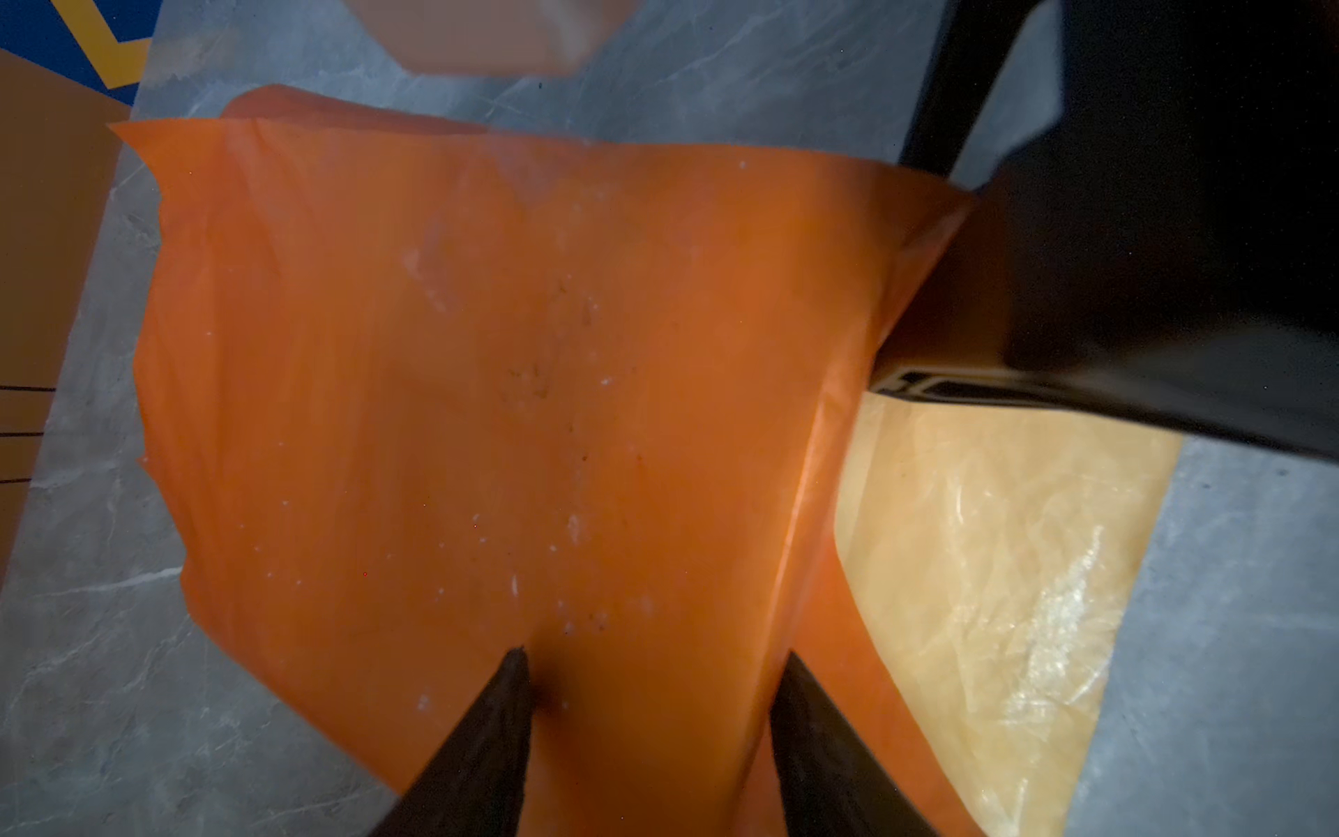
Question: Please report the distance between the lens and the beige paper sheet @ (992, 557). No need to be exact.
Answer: 13 centimetres

